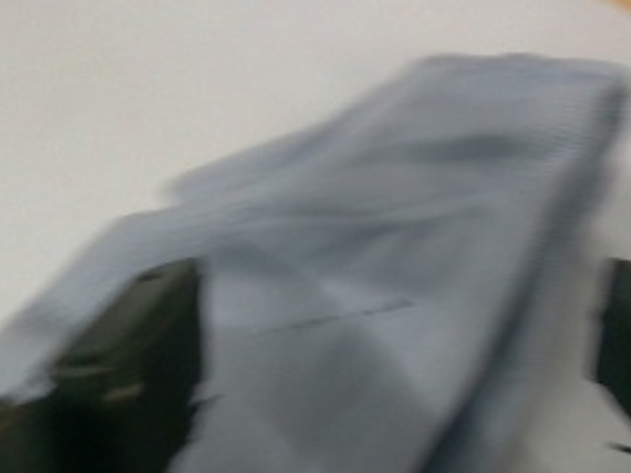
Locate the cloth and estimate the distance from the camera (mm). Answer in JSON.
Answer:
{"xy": [406, 243], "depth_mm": 165}

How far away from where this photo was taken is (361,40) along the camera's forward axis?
0.710 feet

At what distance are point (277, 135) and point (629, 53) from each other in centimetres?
12.5

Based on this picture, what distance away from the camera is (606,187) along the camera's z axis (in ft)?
0.562

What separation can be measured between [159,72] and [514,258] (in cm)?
15.1

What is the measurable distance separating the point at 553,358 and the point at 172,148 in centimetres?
14.3

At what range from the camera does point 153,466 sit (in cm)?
7.2

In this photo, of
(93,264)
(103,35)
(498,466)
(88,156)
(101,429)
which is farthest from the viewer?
(103,35)

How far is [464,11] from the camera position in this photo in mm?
215

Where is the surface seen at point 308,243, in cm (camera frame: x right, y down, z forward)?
(-0.2, 0.2, 17.1)

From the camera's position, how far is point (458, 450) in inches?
5.24

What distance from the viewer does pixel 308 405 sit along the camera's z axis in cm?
14.2

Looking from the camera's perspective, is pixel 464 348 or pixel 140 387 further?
pixel 464 348

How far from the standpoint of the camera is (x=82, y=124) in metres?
0.219

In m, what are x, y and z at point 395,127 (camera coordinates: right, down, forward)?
(0.026, -0.035, 0.185)

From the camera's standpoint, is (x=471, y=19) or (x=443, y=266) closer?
(x=443, y=266)

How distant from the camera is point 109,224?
19.4 cm

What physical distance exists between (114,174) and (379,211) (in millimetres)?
97
